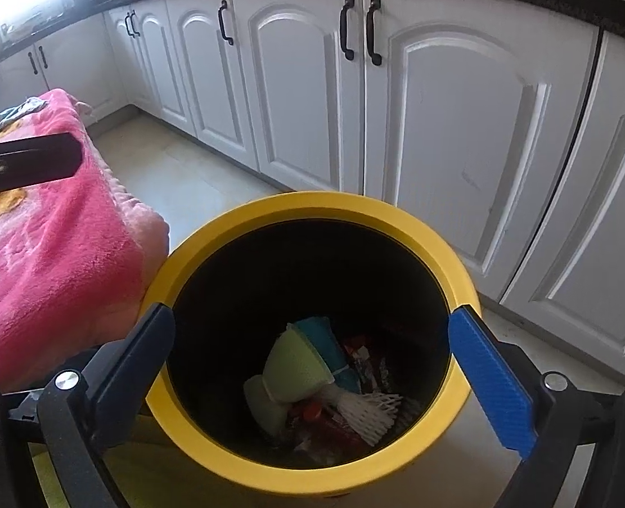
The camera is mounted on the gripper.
Q1. Say the depth of point (58, 307). (Unit: centimetres)
A1. about 20.9 centimetres

Q2. Straight-line distance, point (389, 132) to point (342, 208) (centimetres)?
A2. about 36.8 centimetres

Q3. Find the distance between point (578, 283) and point (399, 456). (Unit: centimetres)
A3. about 55.1 centimetres

Q4. Can you tell if point (389, 132) is more than 100 centimetres away from the camera? Return a boolean.
A4. false

